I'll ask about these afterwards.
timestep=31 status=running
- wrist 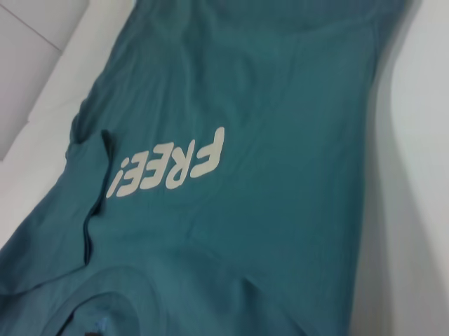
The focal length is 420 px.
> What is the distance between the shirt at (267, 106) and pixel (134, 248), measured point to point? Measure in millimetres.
As the crow flies, the shirt at (267, 106) to pixel (134, 248) is 175 mm.
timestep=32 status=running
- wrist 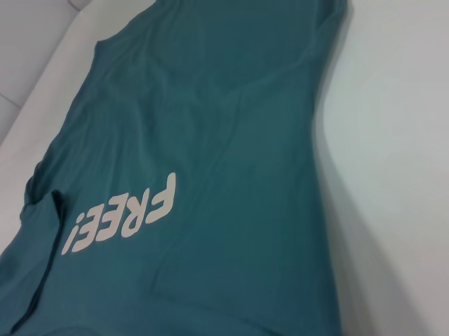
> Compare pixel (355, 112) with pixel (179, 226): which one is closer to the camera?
Of pixel (355, 112) and pixel (179, 226), the one in front from the camera's view is pixel (355, 112).
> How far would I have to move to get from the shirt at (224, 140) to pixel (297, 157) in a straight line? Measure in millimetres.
The real-world distance between the shirt at (224, 140) and pixel (297, 157) is approximately 89 mm.
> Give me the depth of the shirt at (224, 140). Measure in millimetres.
The distance from the camera to the shirt at (224, 140) is 376 mm.
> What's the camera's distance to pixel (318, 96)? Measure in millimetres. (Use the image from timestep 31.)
Pixel (318, 96) appears at a camera distance of 321 mm.
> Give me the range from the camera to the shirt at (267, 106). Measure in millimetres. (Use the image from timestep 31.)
In camera coordinates, the shirt at (267, 106) has a depth of 360 mm.
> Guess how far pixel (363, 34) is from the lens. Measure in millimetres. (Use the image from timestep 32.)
Pixel (363, 34) has a depth from the camera of 334 mm.
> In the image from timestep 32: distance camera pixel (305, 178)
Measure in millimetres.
From where the picture was taken, pixel (305, 178) is about 290 mm away.
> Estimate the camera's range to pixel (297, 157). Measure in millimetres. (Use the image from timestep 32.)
Pixel (297, 157) sits 306 mm from the camera.
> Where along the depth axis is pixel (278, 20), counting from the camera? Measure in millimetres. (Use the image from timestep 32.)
Pixel (278, 20) is at a depth of 427 mm.
